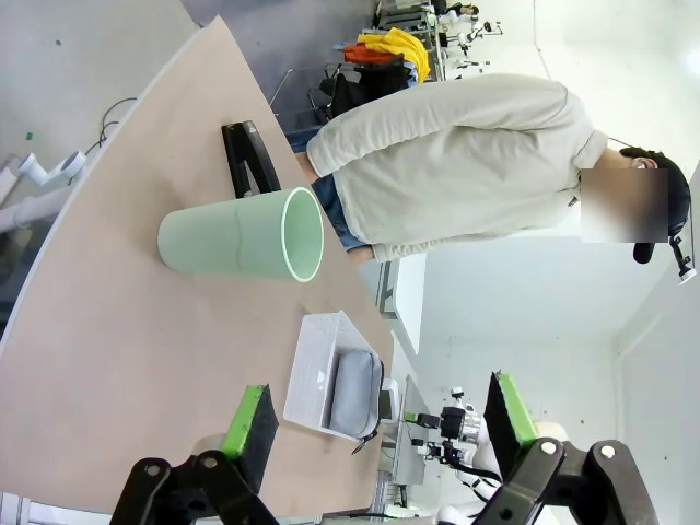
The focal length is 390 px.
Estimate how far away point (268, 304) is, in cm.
60.0
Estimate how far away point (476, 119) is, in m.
0.74
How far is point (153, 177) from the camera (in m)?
0.37
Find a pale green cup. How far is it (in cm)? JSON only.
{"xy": [266, 234], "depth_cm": 32.4}
